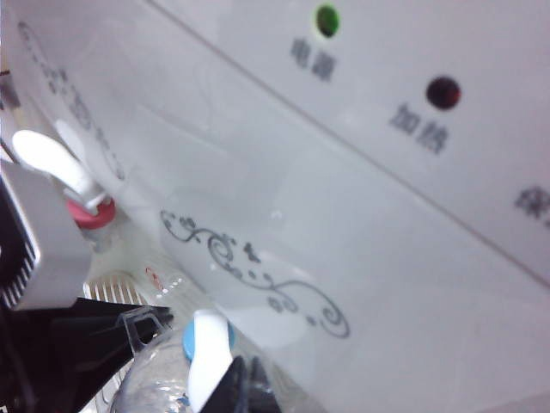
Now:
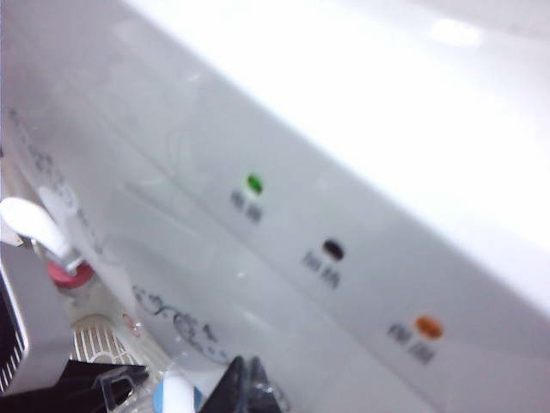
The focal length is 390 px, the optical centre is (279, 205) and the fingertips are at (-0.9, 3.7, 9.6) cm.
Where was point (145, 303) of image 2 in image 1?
[175, 229]
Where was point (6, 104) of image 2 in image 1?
[12, 14]
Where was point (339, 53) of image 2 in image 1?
out of view
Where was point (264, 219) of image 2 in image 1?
[339, 70]
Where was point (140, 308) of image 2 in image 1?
[169, 236]
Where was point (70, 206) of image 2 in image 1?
[88, 129]
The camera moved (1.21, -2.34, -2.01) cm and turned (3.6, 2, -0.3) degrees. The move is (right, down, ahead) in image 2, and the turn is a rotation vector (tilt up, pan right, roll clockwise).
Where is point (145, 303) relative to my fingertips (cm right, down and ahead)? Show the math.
Same point in image 1: (175, 229)
Lens distortion: small
Corrected for the turn = (175, 229) rotated by (-3.6, -2, 0.3) degrees = (159, 254)
Shift in y = 254 − 303 = -49 px
Pixels from centre = 254 − 205 = 49 px
Depth = (focal length × move down − pixels from centre × move ahead) ÷ shift = (390 × (-2.34) − 49 × (-2.01)) ÷ (-49) = (-912.6 − (-98.49)) ÷ (-49) = -814.11 ÷ (-49) = 16.6 cm
Right of the camera = (x − centre x) × depth ÷ focal length = (145 − 279) × 16.6 ÷ 390 = -5.7 cm
Down from the camera = (y − centre y) × depth ÷ focal length = (303 − 205) × 16.6 ÷ 390 = 4.2 cm
Offset = (right, down, depth) − fingertips = (-5.7, 4.2, 16.6) − (-0.9, 3.7, 9.6) = (-4.8, 0.5, 7.0) cm
Is that point where the fingertips would close? no
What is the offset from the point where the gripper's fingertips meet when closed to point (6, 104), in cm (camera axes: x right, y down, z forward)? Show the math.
Same point in image 1: (12, 14)
Lens distortion: small
Corrected for the turn = (12, 14) rotated by (-3.6, -2, 0.3) degrees = (1, 38)
Shift in y = 38 − 104 = -66 px
Pixels from centre = 38 − 205 = -167 px
Depth = (focal length × move down − pixels from centre × move ahead) ÷ shift = (390 × (-2.34) − (-167) × (-2.01)) ÷ (-66) = (-912.6 − 335.67) ÷ (-66) = -1248.27 ÷ (-66) = 18.9 cm
Right of the camera = (x − centre x) × depth ÷ focal length = (6 − 279) × 18.9 ÷ 390 = -13.2 cm
Down from the camera = (y − centre y) × depth ÷ focal length = (104 − 205) × 18.9 ÷ 390 = -4.9 cm
Offset = (right, down, depth) − fingertips = (-13.2, -4.9, 18.9) − (-0.9, 3.7, 9.6) = (-12.3, -8.6, 9.3) cm
Is that point where the fingertips would close? no
